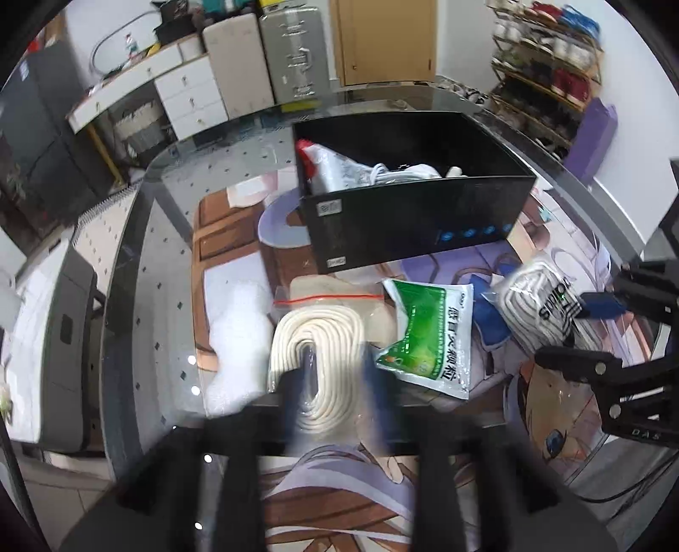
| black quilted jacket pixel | No black quilted jacket visible. |
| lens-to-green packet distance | 15cm. |
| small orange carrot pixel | Small orange carrot not found. |
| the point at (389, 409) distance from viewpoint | 8cm. |
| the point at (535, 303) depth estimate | 12cm. |
